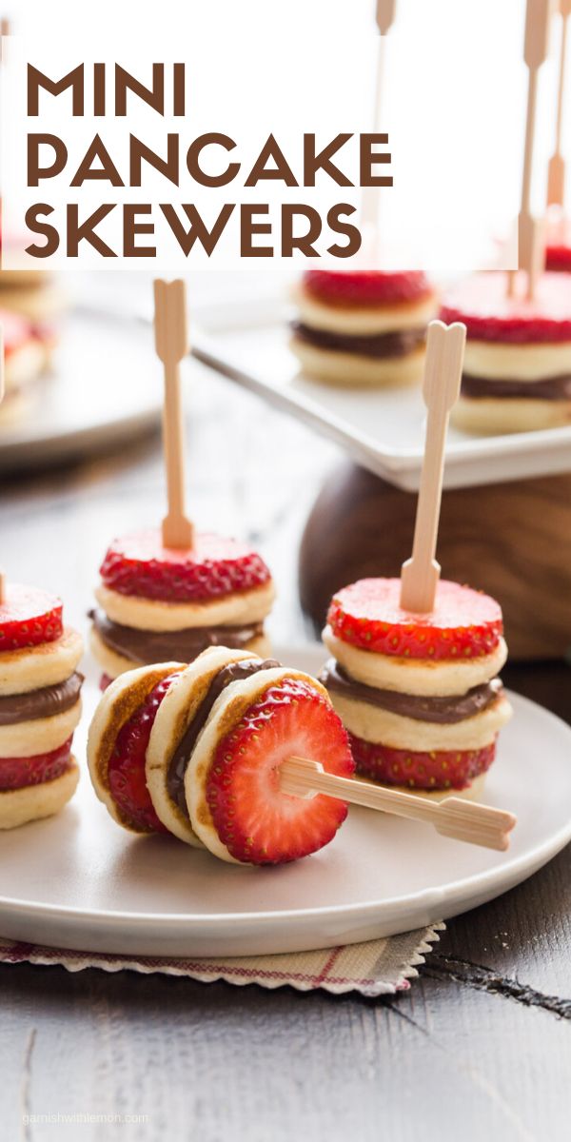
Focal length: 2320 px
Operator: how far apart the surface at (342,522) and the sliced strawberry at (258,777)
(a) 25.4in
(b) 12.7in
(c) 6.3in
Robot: c
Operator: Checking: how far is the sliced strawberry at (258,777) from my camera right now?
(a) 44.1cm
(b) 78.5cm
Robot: a
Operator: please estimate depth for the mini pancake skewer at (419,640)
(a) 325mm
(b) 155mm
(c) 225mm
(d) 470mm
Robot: d
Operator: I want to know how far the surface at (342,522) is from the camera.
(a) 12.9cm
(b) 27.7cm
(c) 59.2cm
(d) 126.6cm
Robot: c
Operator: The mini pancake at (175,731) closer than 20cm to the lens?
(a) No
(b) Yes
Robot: a
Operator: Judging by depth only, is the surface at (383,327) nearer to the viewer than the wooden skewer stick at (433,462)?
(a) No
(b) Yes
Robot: a
